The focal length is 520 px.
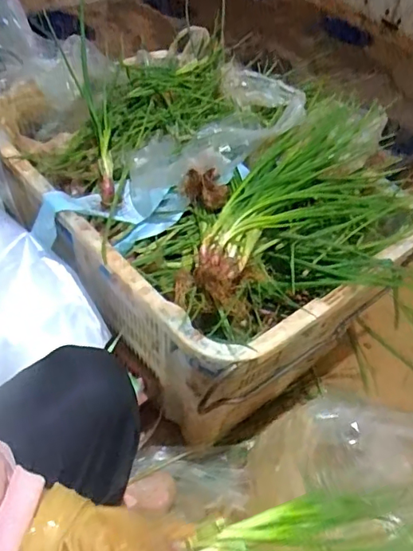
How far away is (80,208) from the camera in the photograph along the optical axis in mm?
748

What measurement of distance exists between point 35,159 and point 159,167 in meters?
0.27

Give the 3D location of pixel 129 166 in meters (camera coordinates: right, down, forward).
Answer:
(-0.114, -0.162, 0.761)

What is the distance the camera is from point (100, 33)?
4.859ft

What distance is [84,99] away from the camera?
2.910 feet

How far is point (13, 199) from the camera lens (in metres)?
0.94

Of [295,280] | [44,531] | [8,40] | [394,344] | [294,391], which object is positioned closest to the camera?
[44,531]

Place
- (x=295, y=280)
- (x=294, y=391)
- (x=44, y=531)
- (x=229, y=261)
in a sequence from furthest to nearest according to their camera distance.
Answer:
1. (x=294, y=391)
2. (x=295, y=280)
3. (x=229, y=261)
4. (x=44, y=531)

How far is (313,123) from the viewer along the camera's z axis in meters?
0.79

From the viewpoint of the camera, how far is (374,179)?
2.642 ft

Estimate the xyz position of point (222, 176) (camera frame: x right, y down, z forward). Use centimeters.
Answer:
(2.1, -13.8, 71.7)

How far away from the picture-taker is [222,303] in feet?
2.16

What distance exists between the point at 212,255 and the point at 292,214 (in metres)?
0.14

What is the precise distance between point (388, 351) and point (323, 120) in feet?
1.63

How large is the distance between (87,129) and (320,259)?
0.43 metres

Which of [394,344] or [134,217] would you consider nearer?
[134,217]

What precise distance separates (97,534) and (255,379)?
404 millimetres

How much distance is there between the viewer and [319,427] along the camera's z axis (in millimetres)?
806

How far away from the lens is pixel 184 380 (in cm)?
71.3

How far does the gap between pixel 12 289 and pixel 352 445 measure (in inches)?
23.27

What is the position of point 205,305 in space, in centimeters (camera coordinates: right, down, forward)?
(-0.2, 3.8, 66.3)

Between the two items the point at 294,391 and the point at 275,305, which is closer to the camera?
the point at 275,305
